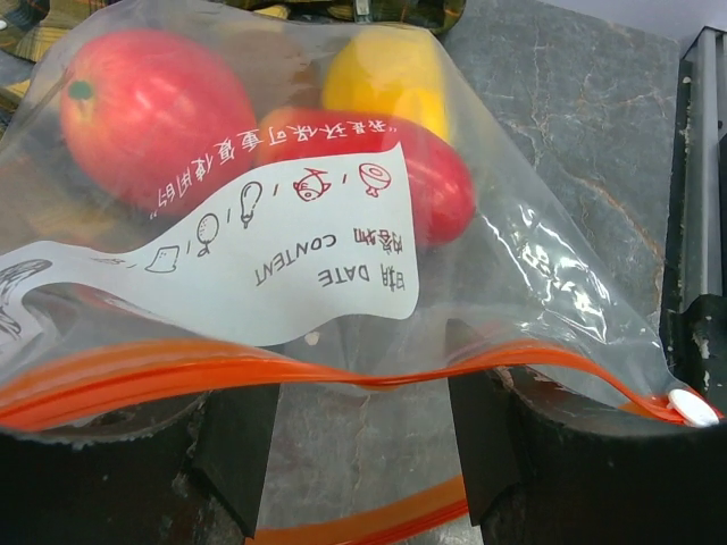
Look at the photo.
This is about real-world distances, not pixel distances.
The distance from the spot at (667, 471) to the spot at (159, 397) is 8.1 centimeters.
The distance from the spot at (280, 296) to the spot at (55, 233) is 15.4 centimeters.
Along the camera's viewing axis, the spot at (482, 374) is 10.2 centimeters out.
